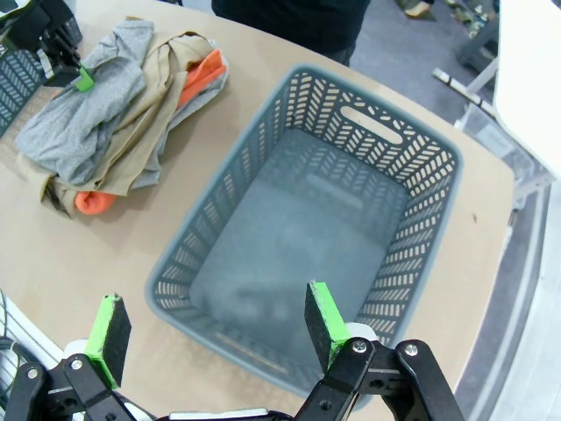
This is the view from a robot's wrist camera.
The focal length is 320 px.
Which is the closer of the two, the point at [266, 368] or the heathered grey garment near [83, 110]?
=> the point at [266, 368]
Camera distance of the point at [70, 230]? Roughly is fine.
=> 0.38 m
Estimate depth: the point at [159, 94]. Roughly is fine.
=> 0.32 m
How much distance separates the camera from the point at [242, 118]? Roughly is fine.
=> 0.45 m
